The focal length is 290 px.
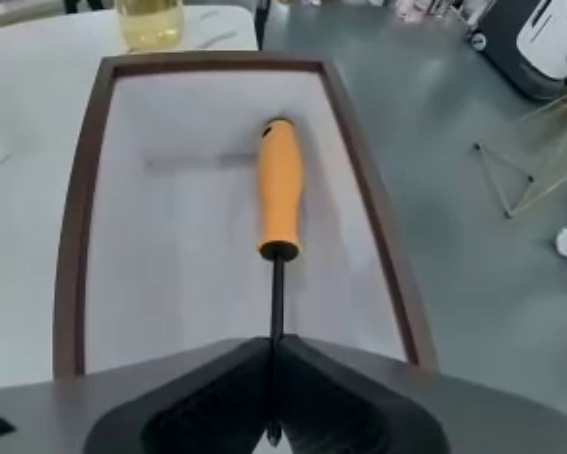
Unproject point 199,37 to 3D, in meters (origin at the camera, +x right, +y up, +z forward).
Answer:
(-0.090, 0.198, 0.265)

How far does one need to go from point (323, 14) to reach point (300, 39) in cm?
38.2

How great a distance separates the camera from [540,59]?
1.42m

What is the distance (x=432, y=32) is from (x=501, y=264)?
5.780 feet

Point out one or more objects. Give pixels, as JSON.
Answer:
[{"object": "screwdriver", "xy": [274, 185]}, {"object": "brown-rimmed container", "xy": [72, 260]}]

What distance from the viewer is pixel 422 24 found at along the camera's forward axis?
1799 mm

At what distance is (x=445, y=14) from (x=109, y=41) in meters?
2.86

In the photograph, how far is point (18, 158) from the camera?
191 millimetres

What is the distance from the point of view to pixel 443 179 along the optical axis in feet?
4.05

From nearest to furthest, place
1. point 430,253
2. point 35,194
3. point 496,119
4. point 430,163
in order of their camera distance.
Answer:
point 35,194 < point 430,253 < point 430,163 < point 496,119

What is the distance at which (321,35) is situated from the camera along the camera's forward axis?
1503 millimetres

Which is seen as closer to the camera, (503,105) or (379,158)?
(379,158)

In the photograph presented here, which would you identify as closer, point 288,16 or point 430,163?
point 430,163

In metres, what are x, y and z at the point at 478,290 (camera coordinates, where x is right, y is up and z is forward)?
(0.777, -0.267, 1.053)

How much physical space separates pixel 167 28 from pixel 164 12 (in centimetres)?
1.7

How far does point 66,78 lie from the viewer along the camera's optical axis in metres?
0.23

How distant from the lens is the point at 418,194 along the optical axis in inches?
46.31

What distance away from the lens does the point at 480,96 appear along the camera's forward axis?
5.128 feet
